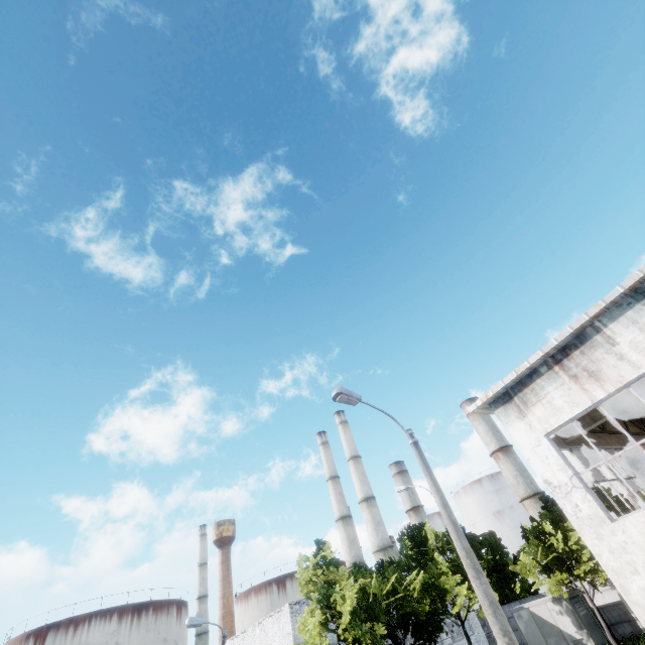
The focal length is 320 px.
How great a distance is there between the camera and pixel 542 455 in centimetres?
1068

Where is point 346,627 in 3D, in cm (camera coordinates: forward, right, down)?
(1936, 142, 1830)

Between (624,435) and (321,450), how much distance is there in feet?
157

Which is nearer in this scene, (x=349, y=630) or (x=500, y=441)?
(x=349, y=630)

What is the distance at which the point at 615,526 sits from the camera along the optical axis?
8.87 metres

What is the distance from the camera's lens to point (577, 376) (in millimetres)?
10258

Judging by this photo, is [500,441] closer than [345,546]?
No

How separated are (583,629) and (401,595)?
52.9 ft

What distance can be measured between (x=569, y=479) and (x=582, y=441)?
475 centimetres

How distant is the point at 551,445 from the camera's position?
10.5 metres

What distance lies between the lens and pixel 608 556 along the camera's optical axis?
8875mm

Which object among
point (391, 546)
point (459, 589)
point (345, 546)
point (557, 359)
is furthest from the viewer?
point (345, 546)

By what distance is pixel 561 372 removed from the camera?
10.7 metres

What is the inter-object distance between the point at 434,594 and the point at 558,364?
18871mm

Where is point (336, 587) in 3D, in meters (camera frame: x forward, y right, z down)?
(19.97, 0.84, 16.38)

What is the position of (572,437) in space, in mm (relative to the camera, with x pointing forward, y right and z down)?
(12586, 9774, 4503)

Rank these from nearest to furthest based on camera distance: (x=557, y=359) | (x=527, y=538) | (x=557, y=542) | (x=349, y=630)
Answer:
(x=557, y=359) → (x=349, y=630) → (x=557, y=542) → (x=527, y=538)

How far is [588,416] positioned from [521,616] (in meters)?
26.0

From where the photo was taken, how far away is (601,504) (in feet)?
30.6

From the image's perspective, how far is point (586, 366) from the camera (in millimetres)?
10125

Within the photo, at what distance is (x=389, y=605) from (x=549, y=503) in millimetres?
20413

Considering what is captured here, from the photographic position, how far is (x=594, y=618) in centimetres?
2420

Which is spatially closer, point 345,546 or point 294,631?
point 294,631
